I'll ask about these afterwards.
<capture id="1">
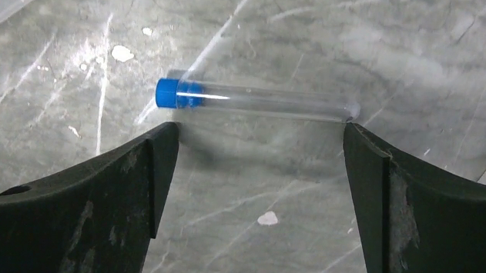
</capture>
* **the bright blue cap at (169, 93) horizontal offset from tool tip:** 1.5 inches to the left
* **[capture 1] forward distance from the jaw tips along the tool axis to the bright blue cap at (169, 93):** 0.3 inches
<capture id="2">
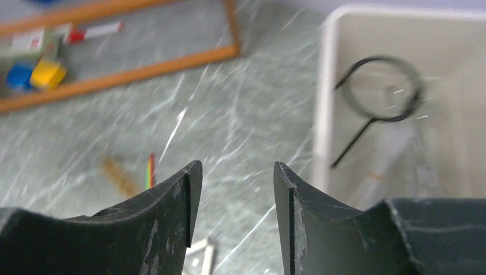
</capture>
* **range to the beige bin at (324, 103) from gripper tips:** 5.4 inches
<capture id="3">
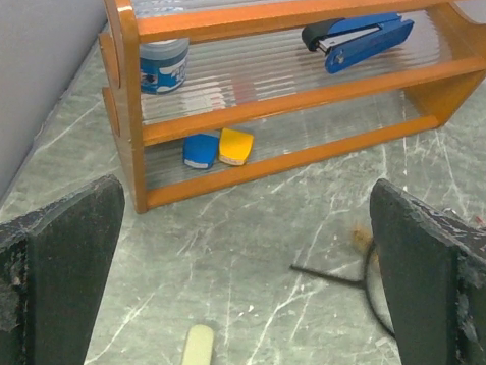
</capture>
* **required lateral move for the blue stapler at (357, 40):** right
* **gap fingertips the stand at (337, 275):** 17.2 inches
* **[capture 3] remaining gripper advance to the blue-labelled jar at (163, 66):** 9.5 inches
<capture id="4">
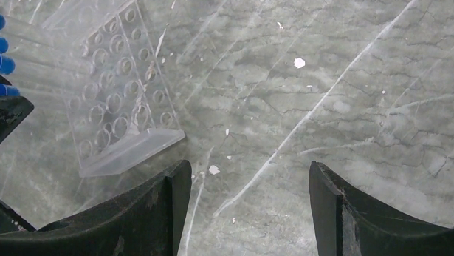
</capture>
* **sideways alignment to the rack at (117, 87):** 4.6 inches to the left
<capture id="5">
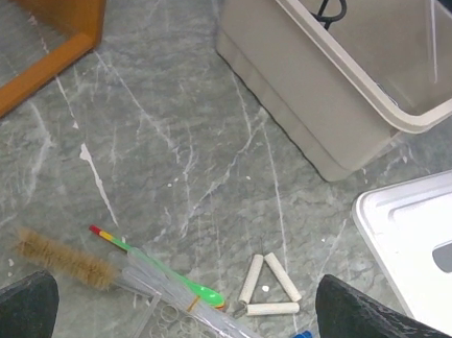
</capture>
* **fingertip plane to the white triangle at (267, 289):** 6.2 inches
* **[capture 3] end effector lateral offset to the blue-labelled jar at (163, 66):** 3.7 inches to the left
